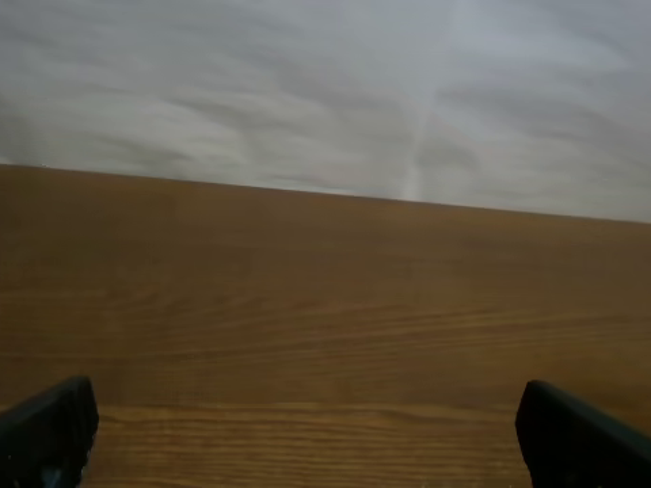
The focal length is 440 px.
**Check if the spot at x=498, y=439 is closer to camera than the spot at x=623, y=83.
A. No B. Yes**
B

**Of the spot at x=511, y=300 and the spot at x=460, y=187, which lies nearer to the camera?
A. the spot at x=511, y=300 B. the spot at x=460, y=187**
A

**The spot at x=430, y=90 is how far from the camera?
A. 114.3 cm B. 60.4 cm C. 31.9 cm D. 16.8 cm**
B

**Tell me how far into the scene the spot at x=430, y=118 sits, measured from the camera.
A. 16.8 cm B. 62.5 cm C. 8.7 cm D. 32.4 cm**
B

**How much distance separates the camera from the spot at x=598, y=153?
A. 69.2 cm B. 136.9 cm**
A

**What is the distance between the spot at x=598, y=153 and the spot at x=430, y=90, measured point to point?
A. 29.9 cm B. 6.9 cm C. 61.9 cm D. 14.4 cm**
A

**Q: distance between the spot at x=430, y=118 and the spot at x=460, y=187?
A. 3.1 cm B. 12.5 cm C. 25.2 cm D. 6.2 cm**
B

